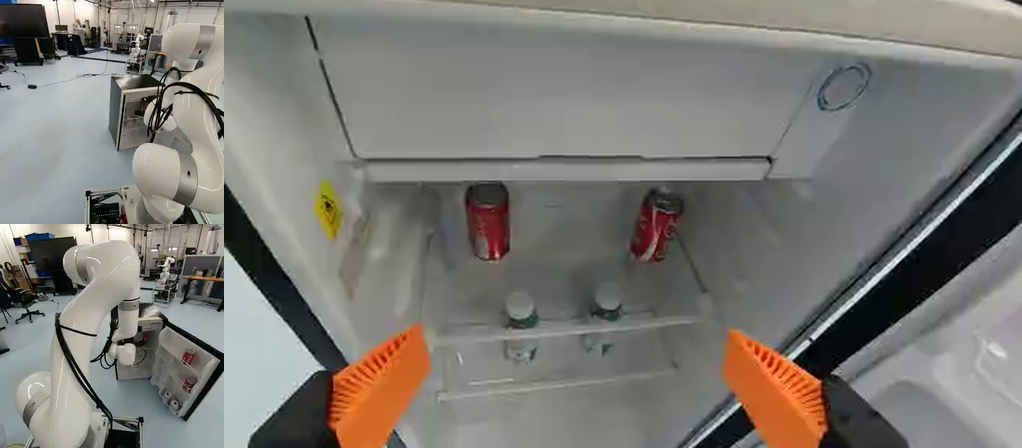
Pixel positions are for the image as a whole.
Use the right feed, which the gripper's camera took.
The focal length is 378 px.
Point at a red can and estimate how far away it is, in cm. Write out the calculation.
Position in the image: (486, 222)
Endpoints: (467, 222), (509, 222)
Span in pixels = 509 - 467 = 42 px
True span ≈ 5.5 cm
Depth = focal length · true span / span in pixels = 378 · 5.5 / 42 = 49.5 cm
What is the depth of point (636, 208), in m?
0.684
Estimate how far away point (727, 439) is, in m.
0.534
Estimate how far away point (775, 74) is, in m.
0.267
